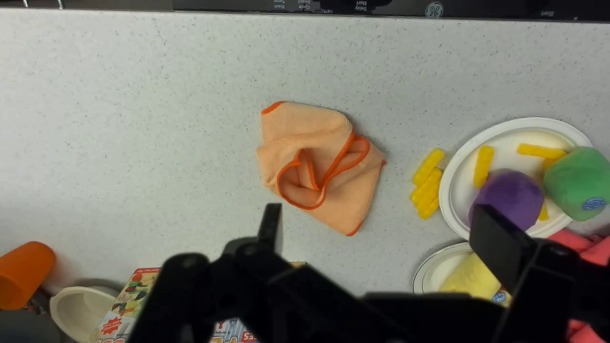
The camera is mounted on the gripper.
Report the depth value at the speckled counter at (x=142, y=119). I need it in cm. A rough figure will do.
Approx. 44cm

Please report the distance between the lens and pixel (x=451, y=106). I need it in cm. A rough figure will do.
Approx. 40cm

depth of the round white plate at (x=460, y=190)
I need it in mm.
Approx. 444mm

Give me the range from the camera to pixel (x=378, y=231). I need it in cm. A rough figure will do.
Approx. 49cm

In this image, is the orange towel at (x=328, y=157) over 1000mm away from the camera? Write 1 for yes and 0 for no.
0

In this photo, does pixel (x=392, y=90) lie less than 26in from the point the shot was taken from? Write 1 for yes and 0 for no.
1

